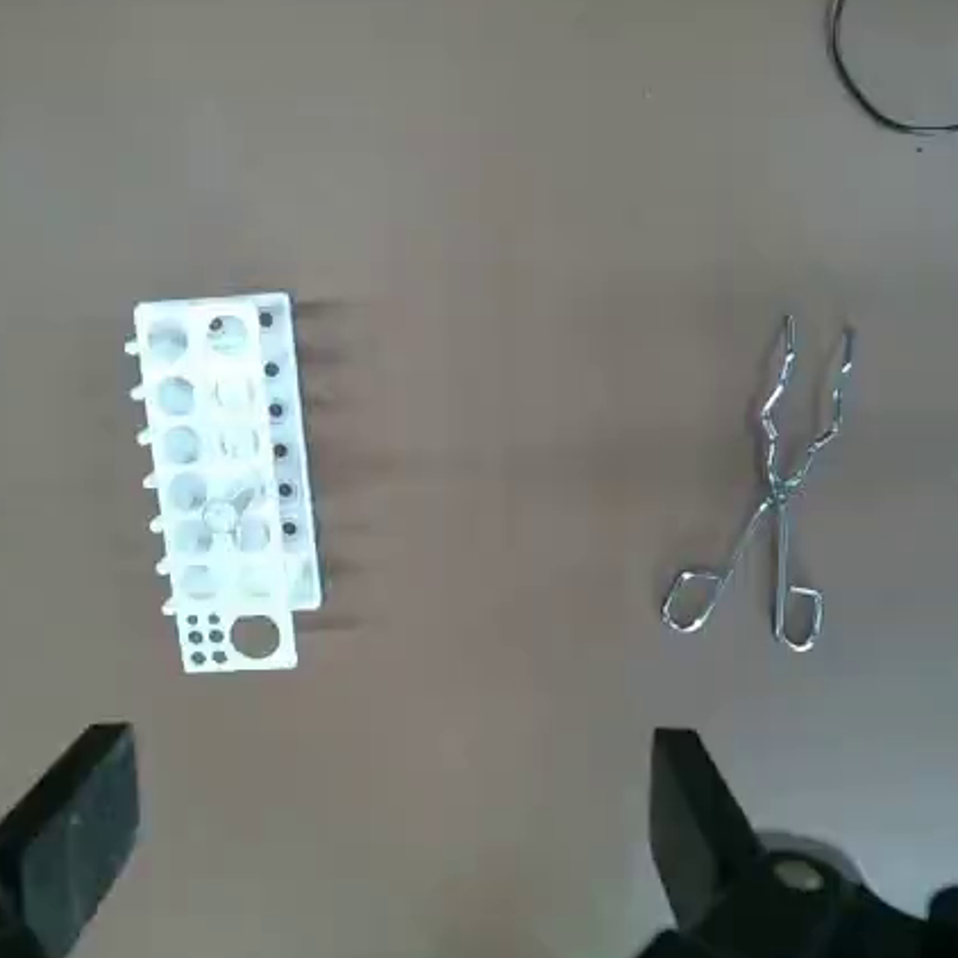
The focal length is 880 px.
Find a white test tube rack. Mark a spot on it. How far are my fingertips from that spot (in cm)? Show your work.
Where the fingertips would meet: at (400, 741), depth ≈ 15.6 cm
White test tube rack: at (225, 482), depth ≈ 51.3 cm
Ahead = object depth - fingertip depth = 51.3 - 15.6 = 35.7 cm
Right of the fingertips ≈ -12.0 cm
Down from the fingertips ≈ -3.5 cm
Total distance = √(ahead² + right² + down²) = √(35.7² + (-12.0)² + (-3.5)²) = 37.8 cm
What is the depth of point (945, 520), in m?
0.604
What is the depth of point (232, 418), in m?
0.508
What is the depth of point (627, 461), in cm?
60.0
